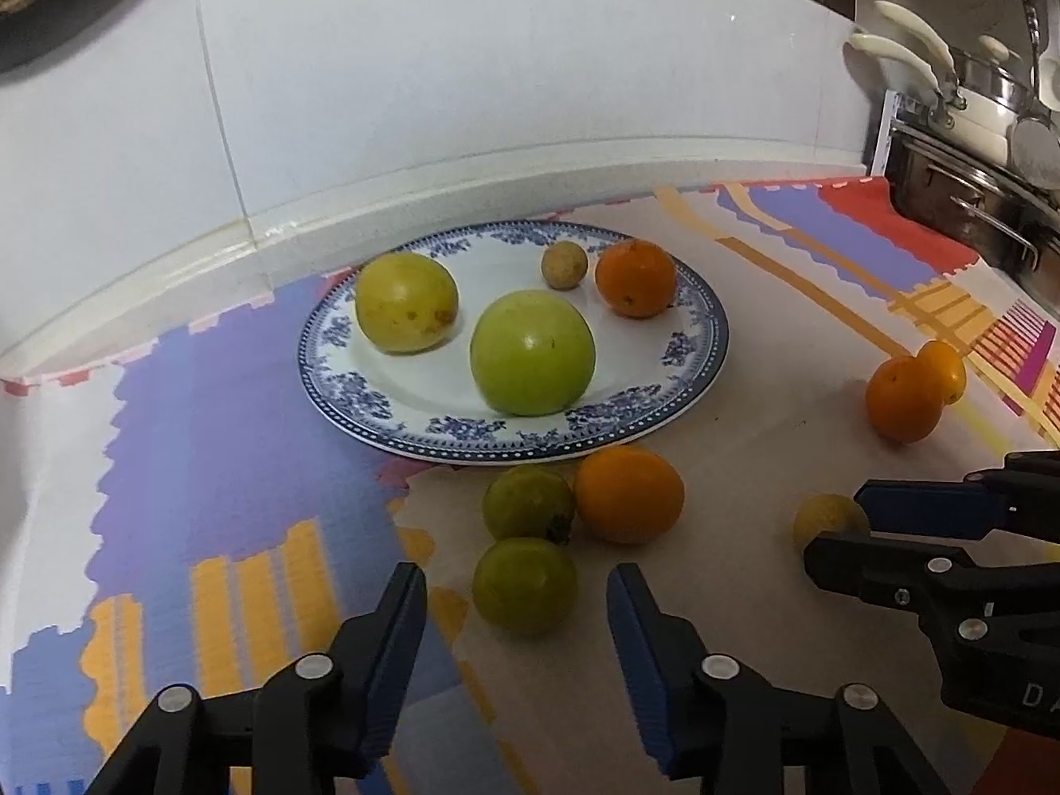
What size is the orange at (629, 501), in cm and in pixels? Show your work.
Real span ≈ 3.1 cm
Opposite edges: (629, 445), (629, 544)
Span in pixels = 544 - 445 = 99 px
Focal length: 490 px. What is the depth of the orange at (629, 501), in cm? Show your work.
Distance from the camera = focal length * real span / span in pixels = 490 * 3.1 / 99 = 15.3 cm
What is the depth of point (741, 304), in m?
0.260
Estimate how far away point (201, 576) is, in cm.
15.5
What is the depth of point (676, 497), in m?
0.148
